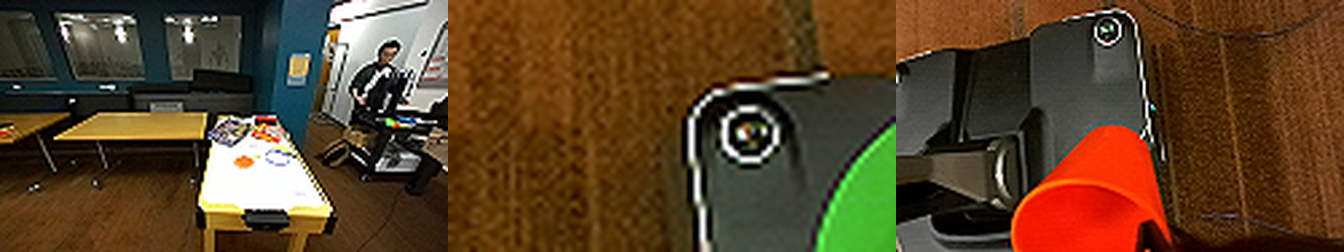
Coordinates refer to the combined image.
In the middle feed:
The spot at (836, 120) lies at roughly 19.5 inches from the camera.
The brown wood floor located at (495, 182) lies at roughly 29.5 inches from the camera.
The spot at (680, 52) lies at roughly 31.8 inches from the camera.
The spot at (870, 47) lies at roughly 32.8 inches from the camera.
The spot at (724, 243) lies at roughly 17.7 inches from the camera.
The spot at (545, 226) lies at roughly 28.9 inches from the camera.
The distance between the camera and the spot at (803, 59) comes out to 32.3 inches.
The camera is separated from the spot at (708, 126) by 19.1 inches.
